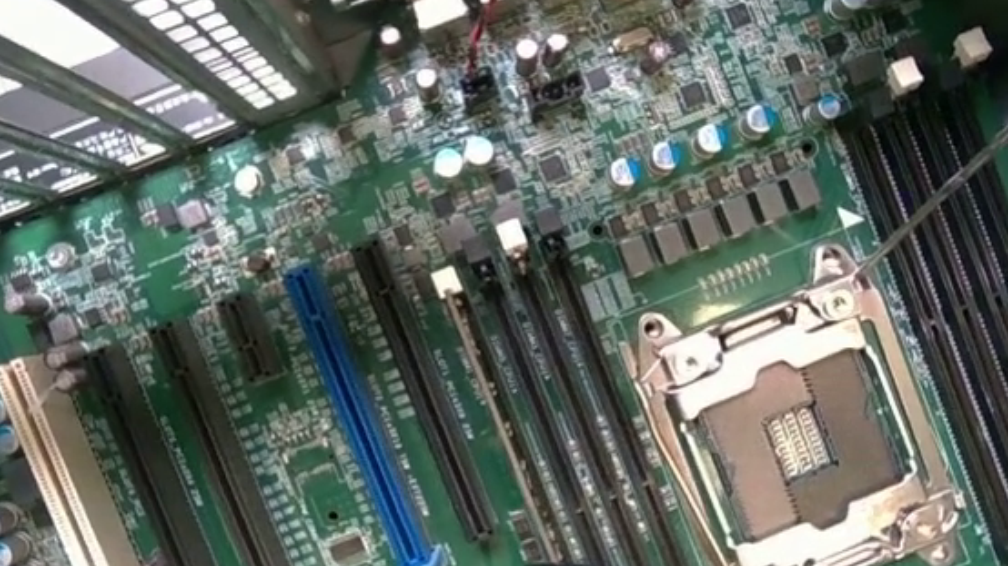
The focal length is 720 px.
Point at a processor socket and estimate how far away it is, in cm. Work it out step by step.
Position in the image: (797, 461)
Edge pixels: (677, 487), (918, 392)
Apparent size = √((918 − 677)² + (487 − 392)²) = 259 px
Real size ≈ 7.7 cm
Distance = focal length × real size / apparent size = 720 × 7.7 / 259 = 21.4 cm
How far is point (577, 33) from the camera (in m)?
0.208
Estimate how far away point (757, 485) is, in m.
0.209
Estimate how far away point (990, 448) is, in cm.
21.1
